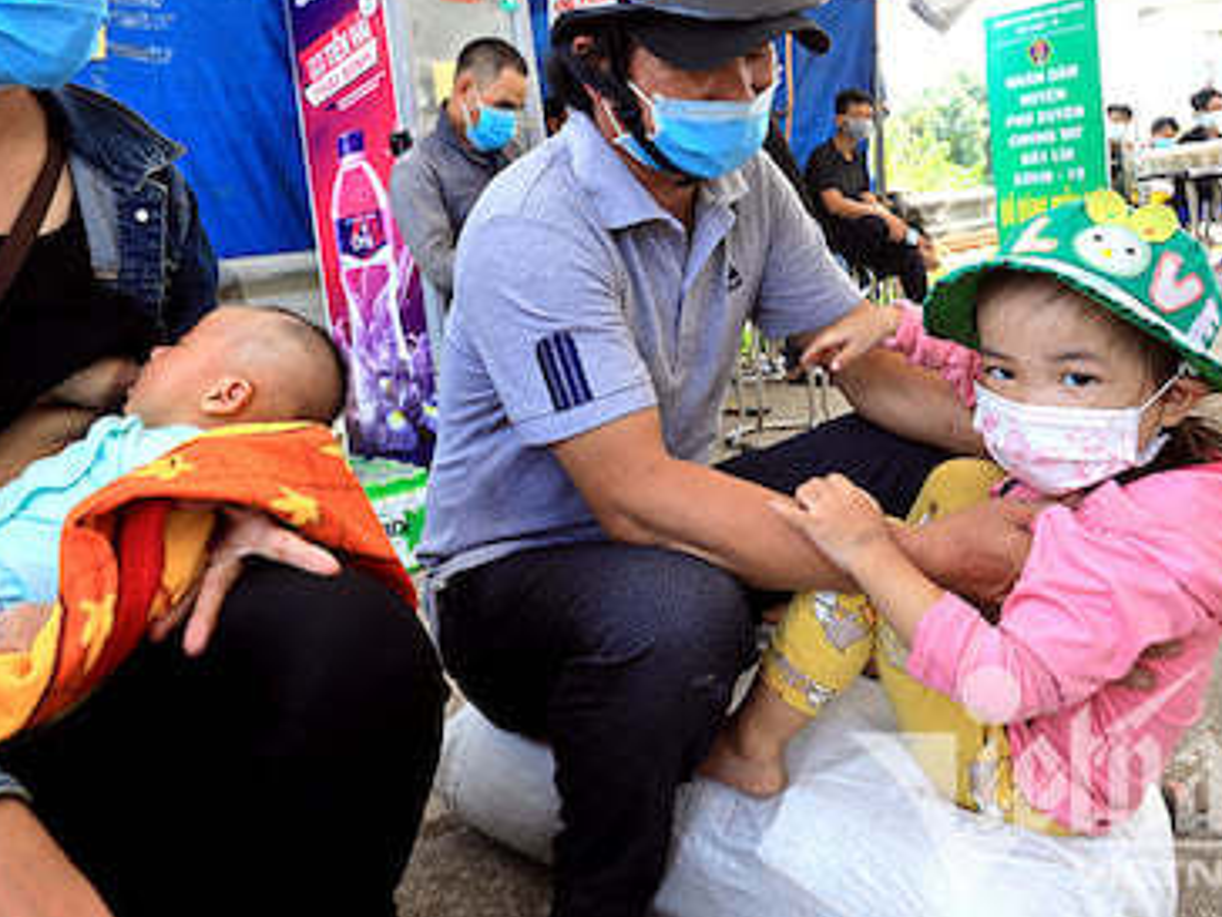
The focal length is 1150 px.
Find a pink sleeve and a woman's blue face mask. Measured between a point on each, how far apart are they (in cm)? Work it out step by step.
Pink sleeve: at (1055, 623), depth ≈ 85.5 cm
Woman's blue face mask: at (21, 8), depth ≈ 84.2 cm
Gap across the image ≈ 88.9 cm
Depth gap = 85.5 − 84.2 = 1.3 cm
Straight-line distance = √(gap across the image² + depth gap²) = √(88.9² + 1.3²) = 88.9 cm
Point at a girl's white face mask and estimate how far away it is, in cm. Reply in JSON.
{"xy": [1065, 441], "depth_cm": 93.0}
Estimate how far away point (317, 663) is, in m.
0.714
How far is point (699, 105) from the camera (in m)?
1.072
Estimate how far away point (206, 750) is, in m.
0.741
